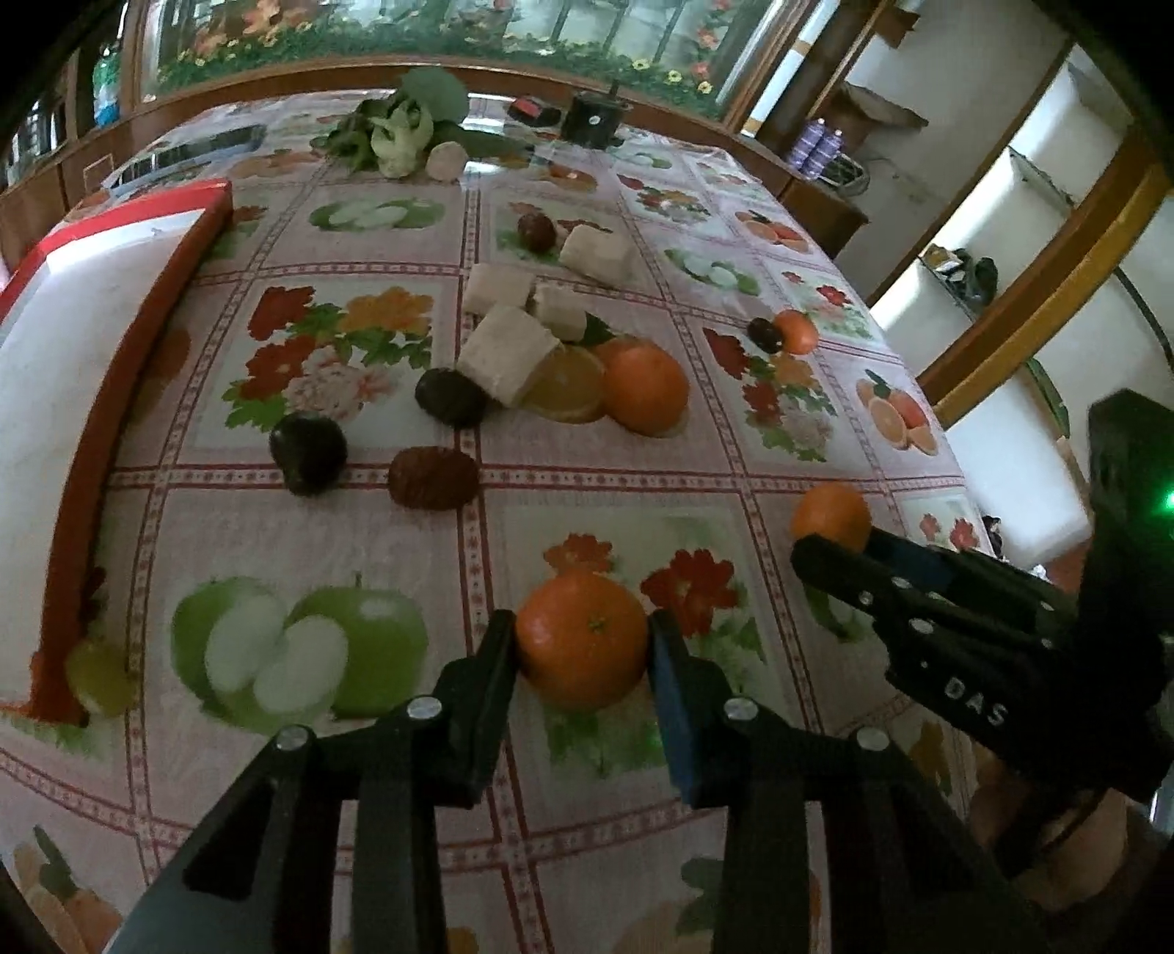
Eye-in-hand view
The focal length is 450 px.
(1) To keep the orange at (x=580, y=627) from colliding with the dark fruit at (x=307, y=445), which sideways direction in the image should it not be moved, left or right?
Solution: left
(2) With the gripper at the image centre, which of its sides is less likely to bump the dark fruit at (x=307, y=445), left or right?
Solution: right
